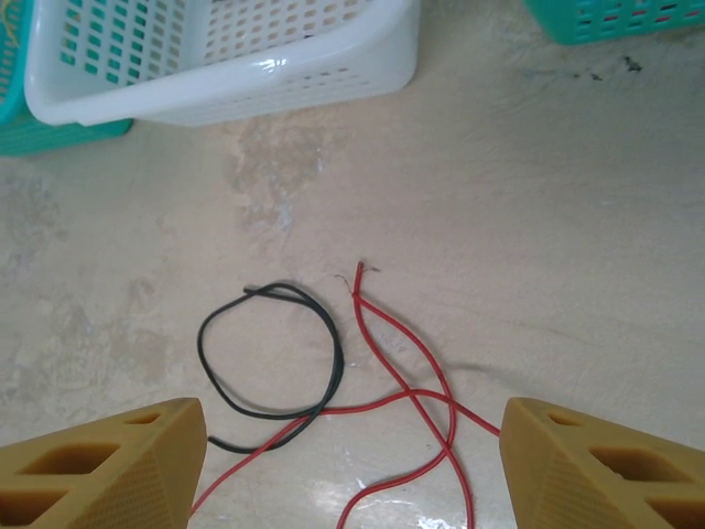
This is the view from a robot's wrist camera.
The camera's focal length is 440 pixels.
With pixel x increasing to the right, is the image centre's x minus the teal basket at x=25, y=137's x-coordinate negative or positive?
Answer:
positive
After exchanging the two side halves of this picture, would the left half contain the part of the white basket at x=167, y=61?
Answer:
no
If this photo were printed and then turned round through a half circle, which side would the white basket at x=167, y=61 be on, right or left?
Answer:
right
